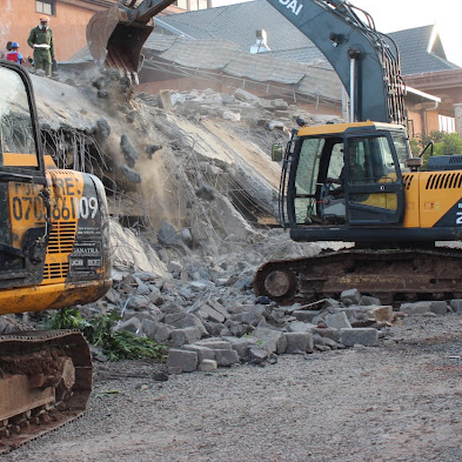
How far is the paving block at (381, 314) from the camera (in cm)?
1101.6
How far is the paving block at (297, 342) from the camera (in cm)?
920.3
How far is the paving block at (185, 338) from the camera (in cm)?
920.3
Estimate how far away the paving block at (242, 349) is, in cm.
871.9
